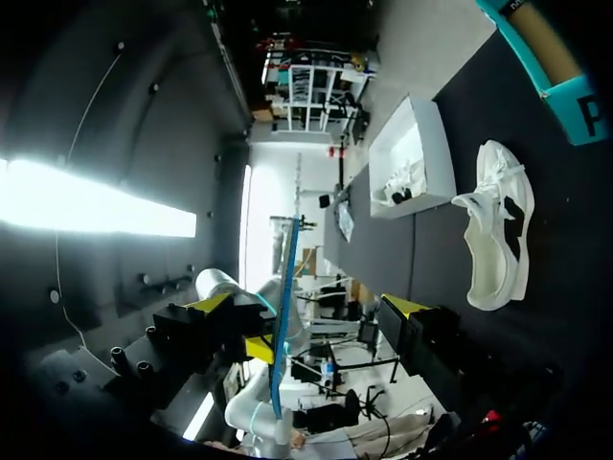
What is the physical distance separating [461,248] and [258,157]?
202.91 inches

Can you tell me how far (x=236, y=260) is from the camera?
182.07 inches

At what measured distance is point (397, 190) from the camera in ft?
1.857

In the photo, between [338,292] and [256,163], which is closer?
[338,292]

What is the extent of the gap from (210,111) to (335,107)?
2676 mm

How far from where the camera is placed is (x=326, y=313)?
164.40 inches

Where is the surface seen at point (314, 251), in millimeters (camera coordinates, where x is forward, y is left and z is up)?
(4345, -140, -549)

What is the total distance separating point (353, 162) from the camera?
4038 mm

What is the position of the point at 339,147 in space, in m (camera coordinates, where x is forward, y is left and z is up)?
(4.732, -0.778, 1.953)

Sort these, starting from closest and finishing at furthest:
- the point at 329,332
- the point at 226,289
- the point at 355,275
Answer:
the point at 226,289 → the point at 355,275 → the point at 329,332

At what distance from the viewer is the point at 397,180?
54.1 centimetres

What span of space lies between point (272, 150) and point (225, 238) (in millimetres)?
2480

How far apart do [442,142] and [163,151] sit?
3.480m

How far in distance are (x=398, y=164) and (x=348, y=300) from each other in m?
3.941

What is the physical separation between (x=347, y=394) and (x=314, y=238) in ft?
10.333

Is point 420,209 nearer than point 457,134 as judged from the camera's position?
No

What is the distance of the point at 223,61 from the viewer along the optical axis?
9.105ft

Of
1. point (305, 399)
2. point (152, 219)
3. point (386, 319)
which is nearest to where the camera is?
point (386, 319)

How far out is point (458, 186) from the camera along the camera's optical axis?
0.382 meters

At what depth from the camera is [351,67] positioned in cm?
249.6

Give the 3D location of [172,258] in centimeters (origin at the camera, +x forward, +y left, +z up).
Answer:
(299.9, 240.0, -57.3)

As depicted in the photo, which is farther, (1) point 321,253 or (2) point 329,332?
(1) point 321,253

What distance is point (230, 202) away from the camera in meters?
4.679
